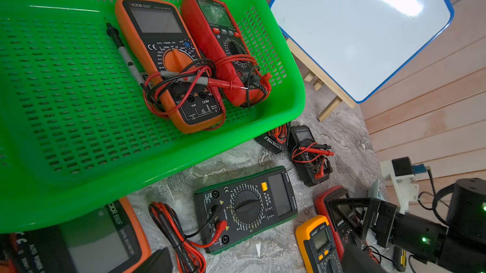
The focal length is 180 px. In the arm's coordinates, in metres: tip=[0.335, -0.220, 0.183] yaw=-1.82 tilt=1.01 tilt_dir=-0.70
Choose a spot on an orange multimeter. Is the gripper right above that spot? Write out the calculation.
Orange multimeter: pixel (79, 252)
Going straight down, the gripper lands at: (184, 243)
Error right in the picture ≈ -0.085 m
Error up in the picture ≈ -0.003 m
Picture right, in the arm's axes = (cos(yaw), sin(yaw)) = (cos(-1.82), sin(-1.82)) = (-0.247, -0.969)
Picture up, in the arm's axes = (-sin(yaw), cos(yaw)) = (0.969, -0.247)
Move = error right × picture right + error up × picture up = -0.085 × (-0.247, -0.969) + (-0.003) × (0.969, -0.247) = (0.018, 0.083) m
New position = tip + move = (0.335, -0.220) + (0.018, 0.083) = (0.353, -0.137) m
Distance to move = √(0.018² + 0.083²) = 0.085 m
Lined up (within 0.02 m)? 0.085 ≥ 0.02, so no
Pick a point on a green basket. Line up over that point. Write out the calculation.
Green basket: pixel (85, 110)
Going straight down, the gripper lands at: (184, 243)
Error right in the picture ≈ -0.122 m
Error up in the picture ≈ 0.129 m
Picture right, in the arm's axes = (cos(yaw), sin(yaw)) = (cos(-1.82), sin(-1.82)) = (-0.247, -0.969)
Picture up, in the arm's axes = (-sin(yaw), cos(yaw)) = (0.969, -0.247)
Move = error right × picture right + error up × picture up = -0.122 × (-0.247, -0.969) + 0.129 × (0.969, -0.247) = (0.155, 0.086) m
New position = tip + move = (0.335, -0.220) + (0.155, 0.086) = (0.490, -0.134) m
Distance to move = √(0.155² + 0.086²) = 0.177 m
Lined up already (within 0.02 m)? 0.177 ≥ 0.02, so no
